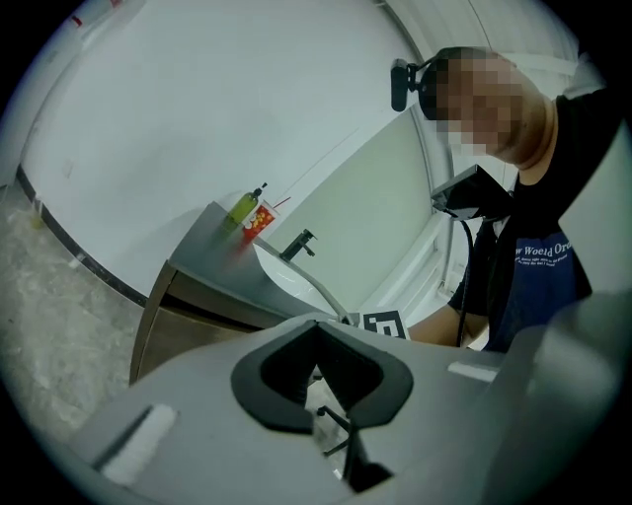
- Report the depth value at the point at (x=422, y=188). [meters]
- Around 1.41 m
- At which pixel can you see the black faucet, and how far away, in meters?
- (x=299, y=243), 0.66 m
